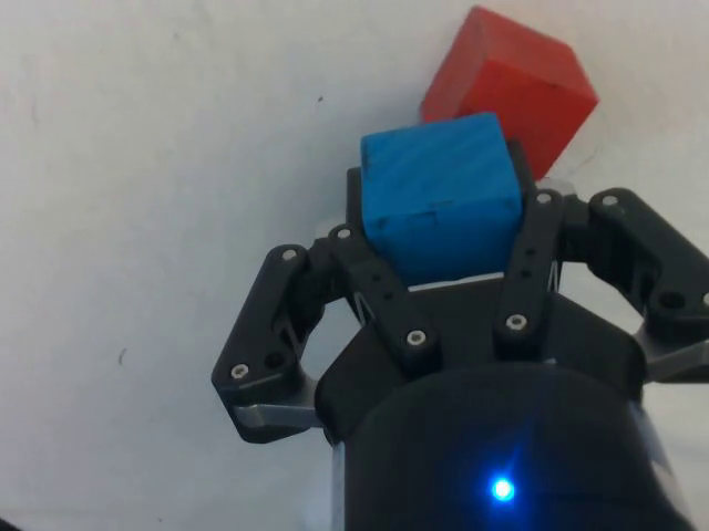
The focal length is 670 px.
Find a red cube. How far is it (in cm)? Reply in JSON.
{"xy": [512, 84], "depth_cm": 25.2}
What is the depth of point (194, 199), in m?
0.350
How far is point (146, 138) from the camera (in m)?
0.326
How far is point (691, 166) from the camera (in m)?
0.337
